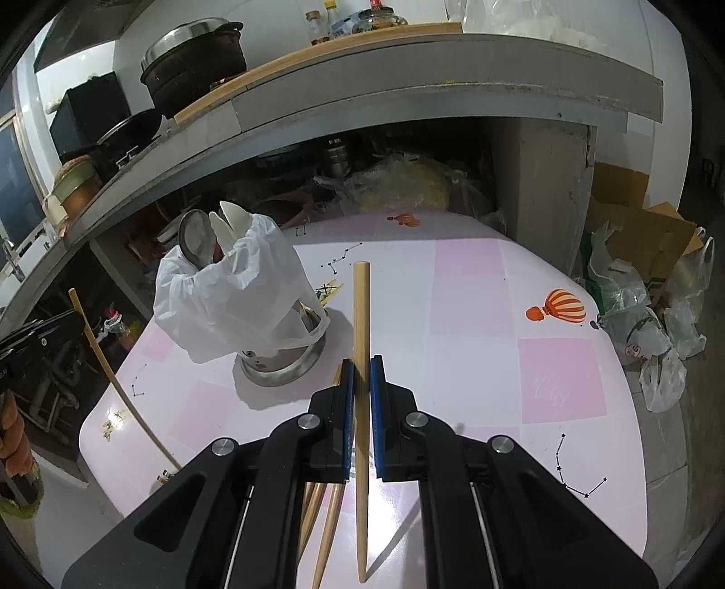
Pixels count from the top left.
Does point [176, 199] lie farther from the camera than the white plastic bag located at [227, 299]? Yes.
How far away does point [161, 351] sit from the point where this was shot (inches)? 15.6 inches.
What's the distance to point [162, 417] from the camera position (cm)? 29.8 centimeters.
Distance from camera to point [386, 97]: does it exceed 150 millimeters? Yes.
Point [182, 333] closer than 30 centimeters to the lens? Yes.
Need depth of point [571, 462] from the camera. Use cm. 16.0 centimeters.
